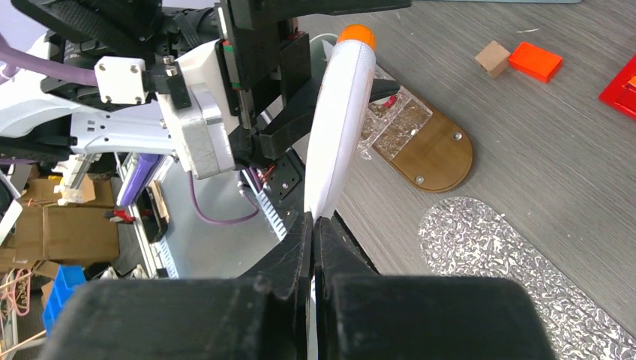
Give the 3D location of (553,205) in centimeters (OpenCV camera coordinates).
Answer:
(27.8, 2.9, 38.2)

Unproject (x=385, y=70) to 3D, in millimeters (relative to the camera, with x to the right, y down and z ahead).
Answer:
(108, -183, 533)

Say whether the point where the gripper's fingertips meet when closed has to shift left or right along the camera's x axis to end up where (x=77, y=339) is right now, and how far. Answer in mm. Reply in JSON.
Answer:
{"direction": "left", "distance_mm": 20}

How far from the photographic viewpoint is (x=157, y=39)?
23.4cm

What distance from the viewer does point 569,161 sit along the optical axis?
37.7 centimetres

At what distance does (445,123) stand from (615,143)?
0.18 meters

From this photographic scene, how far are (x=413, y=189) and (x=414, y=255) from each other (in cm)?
9.7

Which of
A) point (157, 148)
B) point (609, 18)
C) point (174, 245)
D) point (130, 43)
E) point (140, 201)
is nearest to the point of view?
point (130, 43)

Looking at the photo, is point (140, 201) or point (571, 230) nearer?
point (571, 230)

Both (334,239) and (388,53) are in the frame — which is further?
(388,53)

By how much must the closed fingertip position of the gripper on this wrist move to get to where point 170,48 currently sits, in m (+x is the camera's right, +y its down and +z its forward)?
(-0.106, -0.114, 0.086)

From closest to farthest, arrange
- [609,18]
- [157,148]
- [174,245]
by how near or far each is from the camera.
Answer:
[609,18] < [157,148] < [174,245]

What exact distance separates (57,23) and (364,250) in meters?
0.45

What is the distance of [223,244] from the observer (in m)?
0.73

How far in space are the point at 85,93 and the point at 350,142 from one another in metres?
0.25

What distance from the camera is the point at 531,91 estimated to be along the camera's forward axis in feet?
1.33

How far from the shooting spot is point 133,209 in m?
0.97

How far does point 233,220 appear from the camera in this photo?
0.72m

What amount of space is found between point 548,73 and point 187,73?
15.83 inches

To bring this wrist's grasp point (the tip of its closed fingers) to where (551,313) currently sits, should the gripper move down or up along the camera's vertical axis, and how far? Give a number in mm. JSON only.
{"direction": "down", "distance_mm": 136}

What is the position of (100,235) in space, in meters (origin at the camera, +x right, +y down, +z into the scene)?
(-1.702, 0.419, 2.490)

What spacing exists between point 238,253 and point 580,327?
580 millimetres

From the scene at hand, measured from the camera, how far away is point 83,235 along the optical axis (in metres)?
2.41

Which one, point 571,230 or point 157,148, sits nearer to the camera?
point 571,230

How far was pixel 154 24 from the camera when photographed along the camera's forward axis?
221 millimetres

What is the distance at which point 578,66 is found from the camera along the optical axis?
1.247 ft

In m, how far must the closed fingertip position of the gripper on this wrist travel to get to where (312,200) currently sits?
0.02
